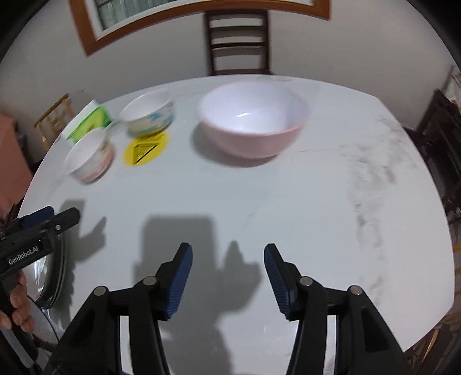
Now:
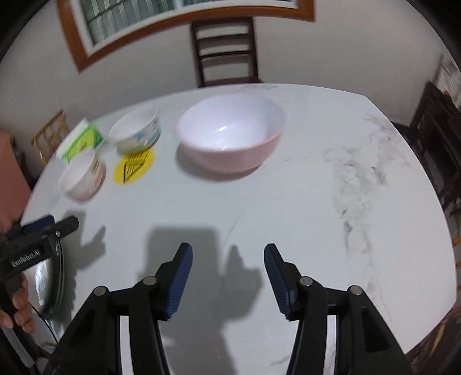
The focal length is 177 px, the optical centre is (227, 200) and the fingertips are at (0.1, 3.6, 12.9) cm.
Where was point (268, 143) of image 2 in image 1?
[290, 132]
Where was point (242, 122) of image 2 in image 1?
[260, 110]
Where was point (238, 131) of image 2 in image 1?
[257, 119]
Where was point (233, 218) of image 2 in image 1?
[250, 207]
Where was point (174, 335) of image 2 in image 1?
[171, 329]
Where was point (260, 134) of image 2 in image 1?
[279, 124]
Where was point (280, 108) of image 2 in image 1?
[303, 99]
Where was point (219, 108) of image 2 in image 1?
[239, 94]
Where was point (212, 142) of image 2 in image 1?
[233, 126]
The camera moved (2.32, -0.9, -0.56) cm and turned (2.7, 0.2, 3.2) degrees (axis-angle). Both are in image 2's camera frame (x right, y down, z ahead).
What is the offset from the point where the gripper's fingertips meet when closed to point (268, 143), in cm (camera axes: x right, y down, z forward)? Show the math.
Same point in image 1: (290, 132)
Lens distortion: too large to triangulate
Depth by eye ≈ 20.3 cm
Right of the camera ≈ 4.9 cm
Down from the camera ≈ -6.9 cm
Offset = (right, down, depth) - fingertips = (4.9, -6.9, 20.3) - (0.1, 3.6, 12.9) = (4.8, -10.5, 7.4) cm
If I closed now, would that point be between the fingertips? no
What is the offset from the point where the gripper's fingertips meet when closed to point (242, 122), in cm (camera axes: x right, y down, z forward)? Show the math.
Same point in image 1: (260, 110)
Lens distortion: too large to triangulate
Depth by eye ≈ 28.8 cm
Right of the camera ≈ 2.6 cm
Down from the camera ≈ -13.6 cm
Offset = (right, down, depth) - fingertips = (2.6, -13.6, 28.8) - (0.1, 3.6, 12.9) = (2.5, -17.2, 15.9) cm
If I closed now, would that point be between the fingertips? no
